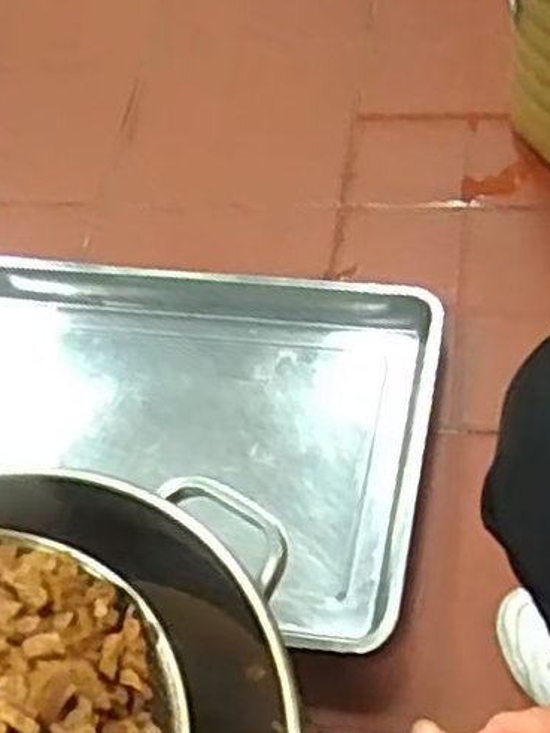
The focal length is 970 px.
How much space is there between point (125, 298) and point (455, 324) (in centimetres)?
36.8

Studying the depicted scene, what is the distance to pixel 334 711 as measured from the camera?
822 millimetres

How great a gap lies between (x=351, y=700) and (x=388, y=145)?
0.660 m

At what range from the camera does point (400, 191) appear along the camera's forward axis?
119.0 centimetres

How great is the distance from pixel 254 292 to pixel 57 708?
2.012 ft

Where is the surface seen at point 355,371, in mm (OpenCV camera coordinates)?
(86, 5, 1021)

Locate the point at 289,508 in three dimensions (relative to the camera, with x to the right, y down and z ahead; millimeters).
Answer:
(16, 137, 941)

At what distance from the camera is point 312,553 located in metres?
0.910

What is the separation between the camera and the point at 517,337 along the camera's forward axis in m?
1.024

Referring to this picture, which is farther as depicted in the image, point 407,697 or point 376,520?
point 376,520

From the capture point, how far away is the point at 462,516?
3.001 ft

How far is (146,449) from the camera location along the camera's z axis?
1012mm

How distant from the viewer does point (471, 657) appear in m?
0.825

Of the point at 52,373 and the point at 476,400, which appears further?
the point at 52,373

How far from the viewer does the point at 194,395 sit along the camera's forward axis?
40.99 inches

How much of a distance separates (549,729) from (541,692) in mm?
398

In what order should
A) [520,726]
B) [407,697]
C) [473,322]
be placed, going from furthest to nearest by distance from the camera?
[473,322]
[407,697]
[520,726]

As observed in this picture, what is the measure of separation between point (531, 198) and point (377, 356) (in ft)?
0.910

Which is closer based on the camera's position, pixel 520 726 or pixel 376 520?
pixel 520 726

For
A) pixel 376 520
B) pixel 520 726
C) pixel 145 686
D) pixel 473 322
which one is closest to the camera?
pixel 520 726

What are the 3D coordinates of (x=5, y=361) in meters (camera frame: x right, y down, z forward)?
(-0.290, -0.006, 1.107)

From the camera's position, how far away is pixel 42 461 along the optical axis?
3.530ft

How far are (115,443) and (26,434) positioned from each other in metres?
0.117
